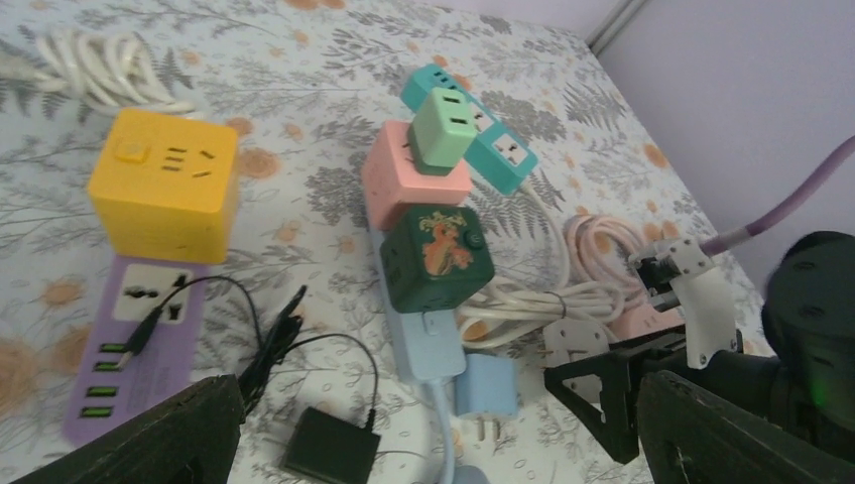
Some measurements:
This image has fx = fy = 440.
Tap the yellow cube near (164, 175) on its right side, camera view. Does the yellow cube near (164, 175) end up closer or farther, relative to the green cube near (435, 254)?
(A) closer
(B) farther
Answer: B
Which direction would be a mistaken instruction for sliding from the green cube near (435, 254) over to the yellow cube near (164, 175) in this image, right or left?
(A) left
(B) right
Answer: B
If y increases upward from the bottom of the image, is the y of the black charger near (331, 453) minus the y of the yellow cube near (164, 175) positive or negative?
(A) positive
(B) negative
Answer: B
